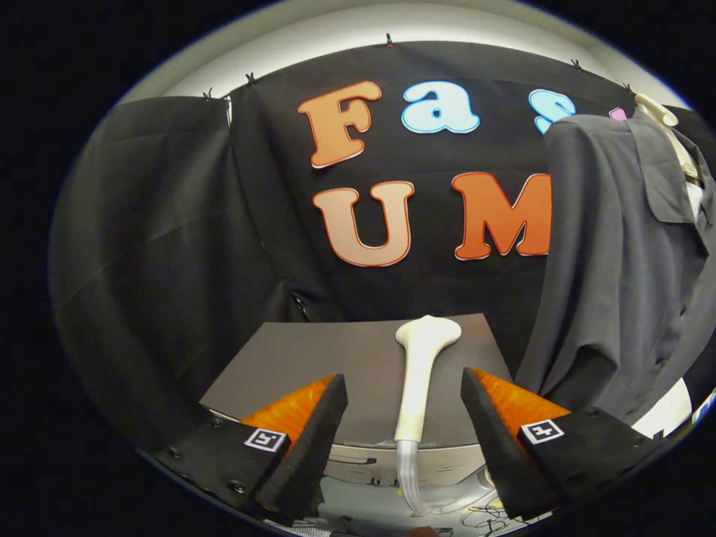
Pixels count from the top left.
1. depth from camera for the grey table near 305,358
(A) 76.2 cm
(B) 42.9 cm
(C) 24.2 cm
(B)
2. I'd like the distance from the camera to the point at 574,271.
(A) 16.3 cm
(B) 32.3 cm
(C) 23.0 cm
(D) 45.5 cm
(A)
3. Tell me the distance from the viewpoint to the point at 211,259.
(A) 41.6 cm
(B) 75.6 cm
(B)
4. Estimate the distance from the camera to the point at 277,131.
(A) 76.1 cm
(B) 110.8 cm
(A)
5. Looking at this photo, what's the depth of the point at 407,201?
(A) 235.1 cm
(B) 76.2 cm
(C) 110.9 cm
(D) 161.5 cm
(B)
